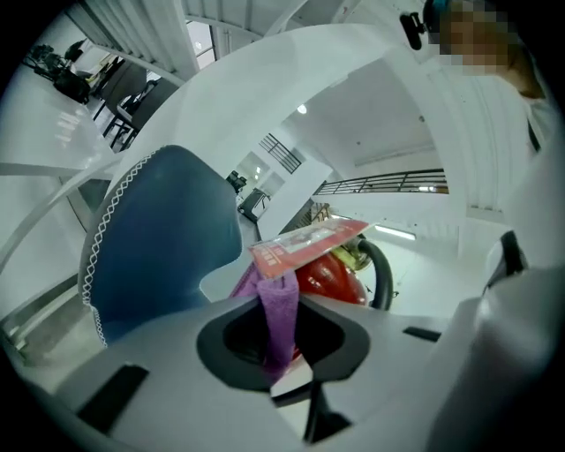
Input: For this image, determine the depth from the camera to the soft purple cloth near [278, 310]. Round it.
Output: 3 inches
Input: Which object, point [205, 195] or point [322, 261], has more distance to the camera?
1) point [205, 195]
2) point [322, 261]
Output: 1
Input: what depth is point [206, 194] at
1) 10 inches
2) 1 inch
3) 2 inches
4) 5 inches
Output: 1
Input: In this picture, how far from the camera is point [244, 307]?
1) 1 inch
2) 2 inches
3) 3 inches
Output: 3
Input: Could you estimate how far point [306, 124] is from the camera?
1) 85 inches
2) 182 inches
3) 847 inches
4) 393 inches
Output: 2
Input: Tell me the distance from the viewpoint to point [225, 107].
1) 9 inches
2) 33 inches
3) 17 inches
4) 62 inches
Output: 1
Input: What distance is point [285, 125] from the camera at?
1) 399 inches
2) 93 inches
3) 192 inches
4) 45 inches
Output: 3
